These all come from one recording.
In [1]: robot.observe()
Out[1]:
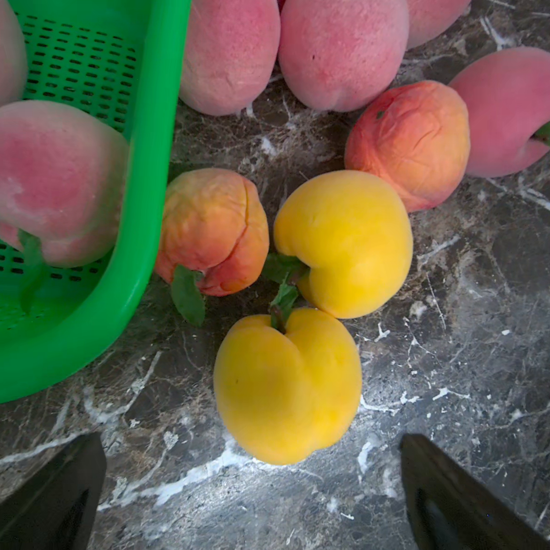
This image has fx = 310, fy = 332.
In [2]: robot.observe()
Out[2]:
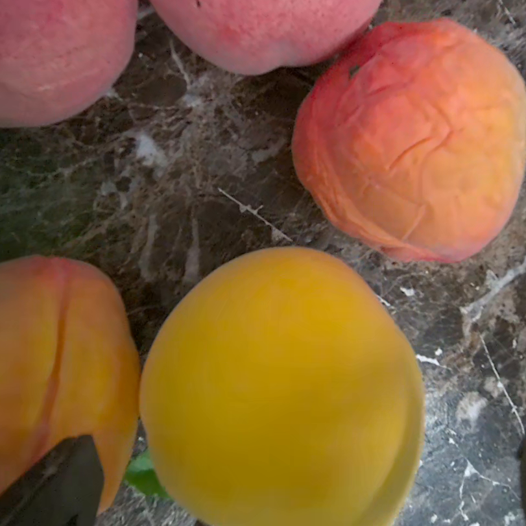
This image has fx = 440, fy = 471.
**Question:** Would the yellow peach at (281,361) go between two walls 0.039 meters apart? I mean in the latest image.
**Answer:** no

